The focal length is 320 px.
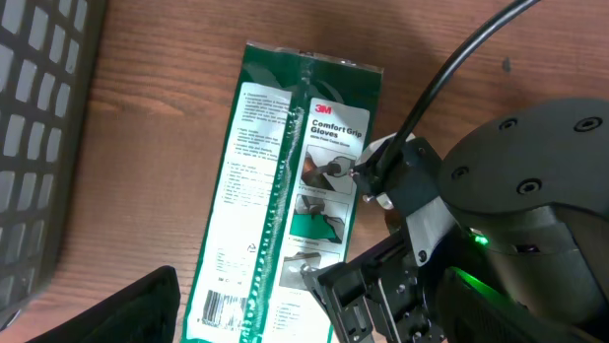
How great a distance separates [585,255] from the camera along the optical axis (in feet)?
0.271

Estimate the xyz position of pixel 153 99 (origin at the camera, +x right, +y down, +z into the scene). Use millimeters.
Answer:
(-149, -71, 314)

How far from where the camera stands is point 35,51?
0.701 feet

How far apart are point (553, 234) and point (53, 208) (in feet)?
1.107

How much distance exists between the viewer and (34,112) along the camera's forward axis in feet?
0.731

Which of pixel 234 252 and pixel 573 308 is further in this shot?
pixel 234 252

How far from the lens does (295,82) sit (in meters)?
0.323

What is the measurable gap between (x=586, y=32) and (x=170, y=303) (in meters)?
0.491

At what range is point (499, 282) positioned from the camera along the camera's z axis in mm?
112

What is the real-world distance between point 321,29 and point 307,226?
20.4 cm

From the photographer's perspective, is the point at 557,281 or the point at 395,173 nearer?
the point at 557,281

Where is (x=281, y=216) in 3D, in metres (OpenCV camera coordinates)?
(-0.022, 0.043, 0.311)

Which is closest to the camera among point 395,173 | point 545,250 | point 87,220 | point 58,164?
point 545,250

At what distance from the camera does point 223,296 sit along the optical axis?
298mm

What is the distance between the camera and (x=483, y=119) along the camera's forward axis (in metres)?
0.341

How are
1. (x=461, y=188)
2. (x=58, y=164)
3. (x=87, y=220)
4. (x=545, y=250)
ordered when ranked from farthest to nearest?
1. (x=87, y=220)
2. (x=58, y=164)
3. (x=461, y=188)
4. (x=545, y=250)

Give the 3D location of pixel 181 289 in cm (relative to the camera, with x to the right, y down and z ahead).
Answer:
(-11.7, 11.3, 30.5)

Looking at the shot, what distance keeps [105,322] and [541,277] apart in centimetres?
11.8

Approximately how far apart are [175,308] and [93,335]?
0.039 m

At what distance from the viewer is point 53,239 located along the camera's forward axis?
282 mm

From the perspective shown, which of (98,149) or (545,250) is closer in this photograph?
(545,250)

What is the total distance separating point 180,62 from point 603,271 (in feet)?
1.112

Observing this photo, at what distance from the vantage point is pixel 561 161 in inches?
3.63
